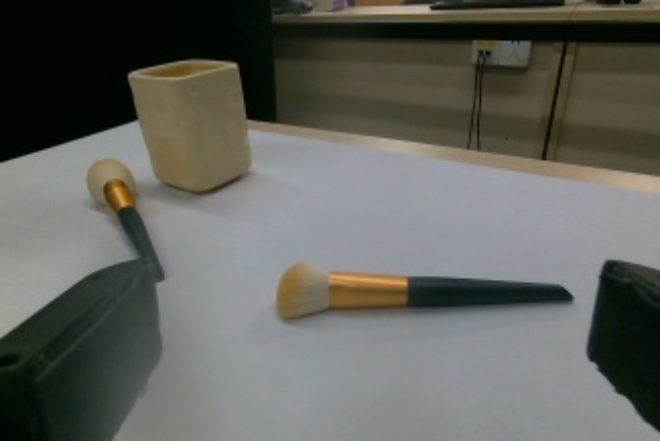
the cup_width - 9.4cm
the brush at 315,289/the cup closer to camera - The brush
